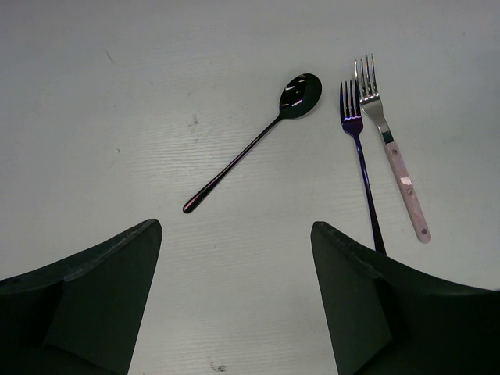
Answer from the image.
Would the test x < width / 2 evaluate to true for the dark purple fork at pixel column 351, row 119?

no

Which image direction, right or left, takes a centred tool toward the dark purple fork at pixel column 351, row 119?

right

